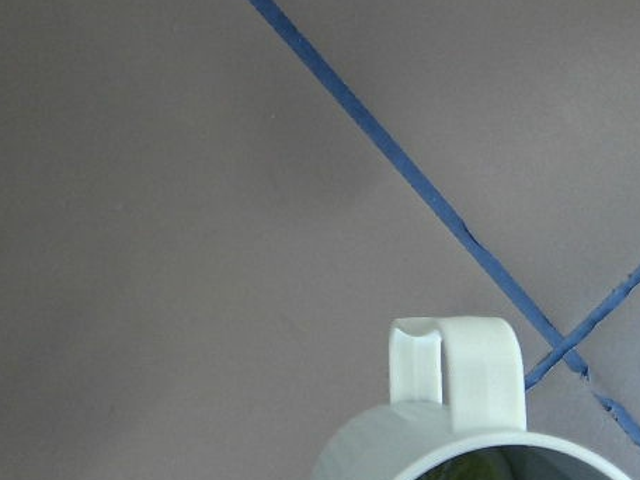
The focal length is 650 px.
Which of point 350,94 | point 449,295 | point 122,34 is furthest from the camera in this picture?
point 449,295

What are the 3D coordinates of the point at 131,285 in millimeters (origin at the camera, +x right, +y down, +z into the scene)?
(-108, 26, 369)

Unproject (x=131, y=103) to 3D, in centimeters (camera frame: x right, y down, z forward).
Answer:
(-10.3, -7.5, 35.5)

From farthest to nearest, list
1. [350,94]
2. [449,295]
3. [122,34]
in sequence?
[449,295]
[350,94]
[122,34]

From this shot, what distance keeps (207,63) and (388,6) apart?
0.353 ft

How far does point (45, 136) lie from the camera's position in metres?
0.348

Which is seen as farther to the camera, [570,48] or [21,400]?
[570,48]

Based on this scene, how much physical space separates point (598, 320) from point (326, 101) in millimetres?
228

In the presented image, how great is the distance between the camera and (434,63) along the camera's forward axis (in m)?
0.386

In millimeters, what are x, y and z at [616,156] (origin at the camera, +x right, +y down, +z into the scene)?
(184, -52, 417)

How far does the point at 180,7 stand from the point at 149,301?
0.537ft

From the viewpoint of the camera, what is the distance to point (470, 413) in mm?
177

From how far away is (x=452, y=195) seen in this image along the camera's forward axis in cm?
40.0

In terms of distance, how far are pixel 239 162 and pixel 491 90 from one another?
0.156m

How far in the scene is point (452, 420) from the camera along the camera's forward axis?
0.177 metres

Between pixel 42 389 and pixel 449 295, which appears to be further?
pixel 449 295

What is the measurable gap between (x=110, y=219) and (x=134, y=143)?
0.146 ft

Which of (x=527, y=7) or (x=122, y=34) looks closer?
(x=122, y=34)

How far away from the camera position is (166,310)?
1.229 feet

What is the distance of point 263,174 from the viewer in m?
0.375

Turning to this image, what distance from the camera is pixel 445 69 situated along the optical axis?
38.8 centimetres

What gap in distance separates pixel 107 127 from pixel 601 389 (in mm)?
354

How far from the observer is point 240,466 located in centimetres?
39.7
